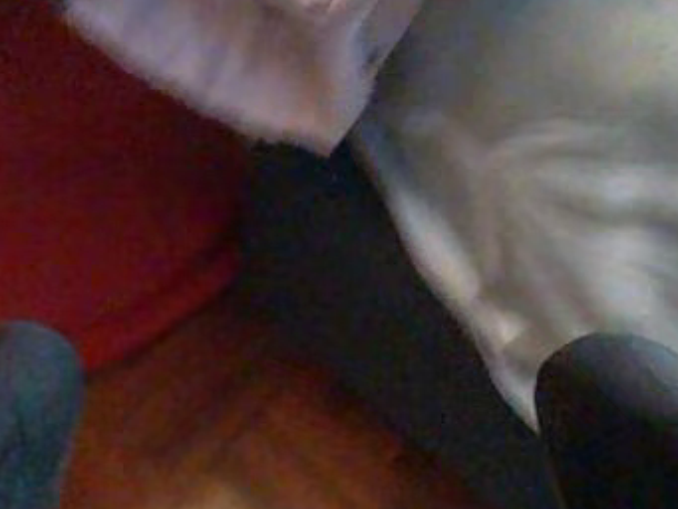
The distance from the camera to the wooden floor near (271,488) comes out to 59 cm.
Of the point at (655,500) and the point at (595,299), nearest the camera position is the point at (655,500).
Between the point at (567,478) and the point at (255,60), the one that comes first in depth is the point at (567,478).
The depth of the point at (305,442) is 61 cm.
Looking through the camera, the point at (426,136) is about 35 cm away.
